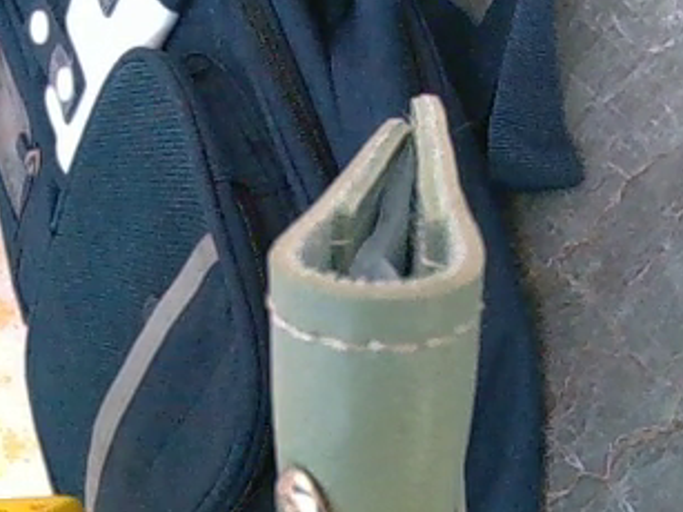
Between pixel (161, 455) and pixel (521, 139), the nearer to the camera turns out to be pixel (521, 139).
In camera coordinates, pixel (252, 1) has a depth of 276 millimetres.
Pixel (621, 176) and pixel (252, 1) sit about 128 millimetres from each other.
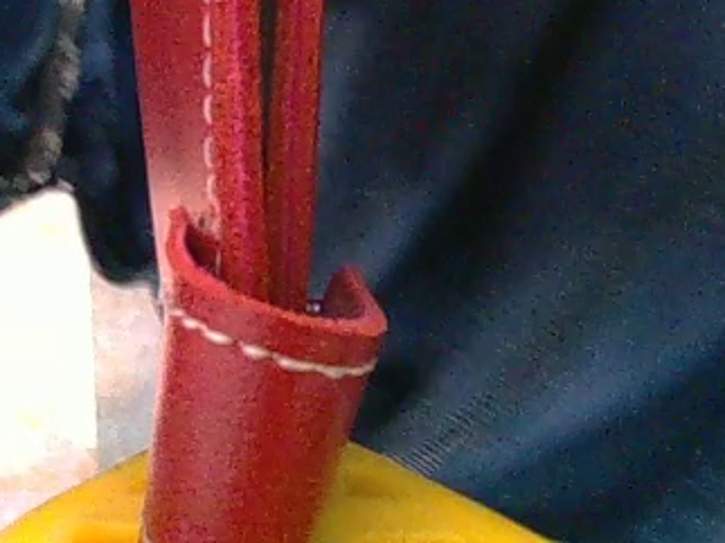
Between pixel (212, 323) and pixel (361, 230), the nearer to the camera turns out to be pixel (212, 323).
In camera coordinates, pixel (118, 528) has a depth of 73 millimetres.
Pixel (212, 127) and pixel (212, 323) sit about 16 millimetres from each other.
